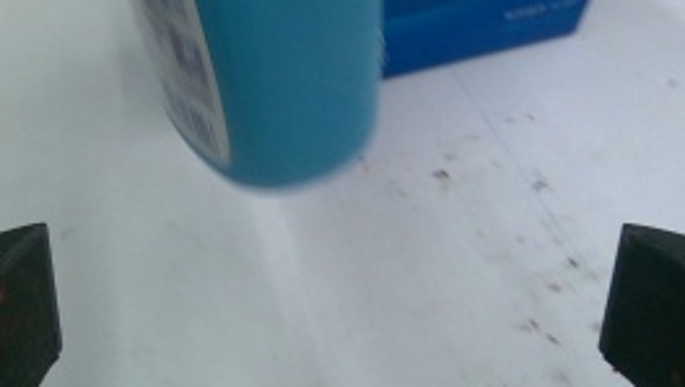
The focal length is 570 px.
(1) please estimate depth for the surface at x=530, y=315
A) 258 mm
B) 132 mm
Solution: A
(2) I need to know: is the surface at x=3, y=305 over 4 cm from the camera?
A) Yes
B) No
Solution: A
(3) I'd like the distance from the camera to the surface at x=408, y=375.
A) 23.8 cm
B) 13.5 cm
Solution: A
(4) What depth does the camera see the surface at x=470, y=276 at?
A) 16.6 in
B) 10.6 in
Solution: B
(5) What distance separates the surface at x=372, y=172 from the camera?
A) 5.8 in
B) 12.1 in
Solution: B
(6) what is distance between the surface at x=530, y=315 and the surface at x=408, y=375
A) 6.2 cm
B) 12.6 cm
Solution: A
